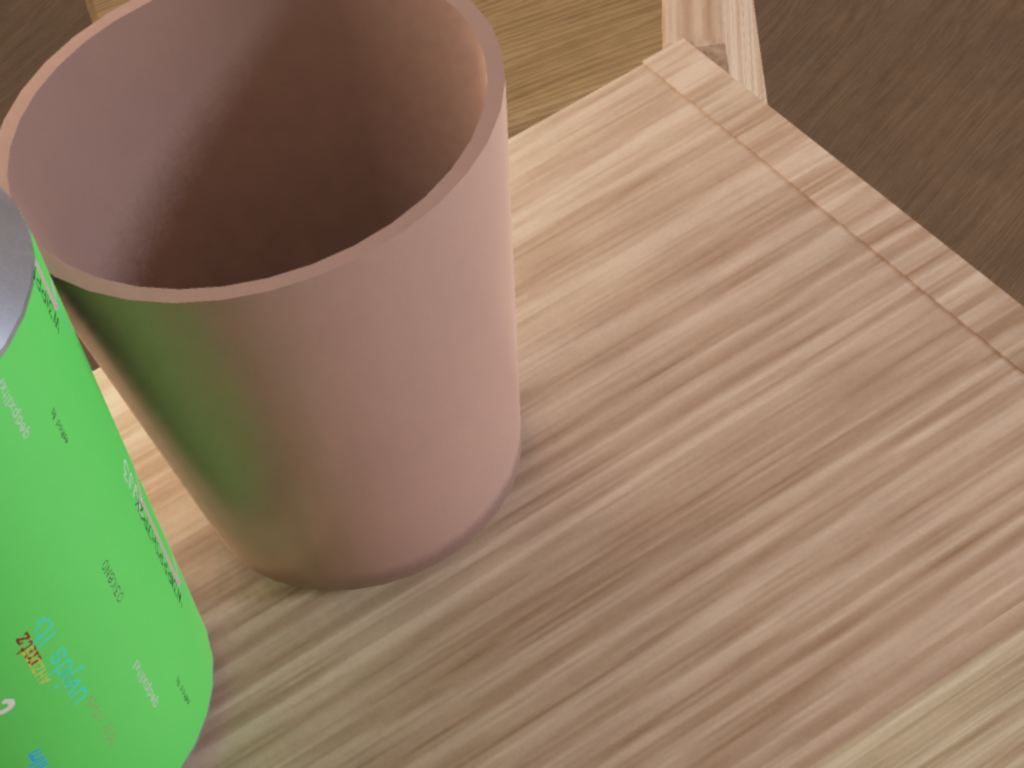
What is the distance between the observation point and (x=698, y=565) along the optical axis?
0.440 m

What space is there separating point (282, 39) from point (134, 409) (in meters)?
0.075

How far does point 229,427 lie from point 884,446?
0.124m

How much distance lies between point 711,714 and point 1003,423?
82 mm

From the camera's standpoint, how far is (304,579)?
0.450 m

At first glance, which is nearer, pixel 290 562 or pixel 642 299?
pixel 290 562

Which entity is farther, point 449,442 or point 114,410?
point 114,410

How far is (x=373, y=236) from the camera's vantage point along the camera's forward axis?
382 mm

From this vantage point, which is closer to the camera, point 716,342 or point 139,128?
point 139,128

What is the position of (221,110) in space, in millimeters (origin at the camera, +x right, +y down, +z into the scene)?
(-54, -51, 453)

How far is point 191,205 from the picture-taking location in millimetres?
459

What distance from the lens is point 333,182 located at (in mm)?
465

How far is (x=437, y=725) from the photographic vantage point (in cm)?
42.6

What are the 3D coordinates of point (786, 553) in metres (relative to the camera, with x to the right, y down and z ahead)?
(0.049, 0.030, 0.438)

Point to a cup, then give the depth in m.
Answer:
[268,174], 0.463 m

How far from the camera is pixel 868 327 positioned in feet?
1.552

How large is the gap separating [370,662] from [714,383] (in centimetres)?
8.8

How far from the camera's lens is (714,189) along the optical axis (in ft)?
1.667
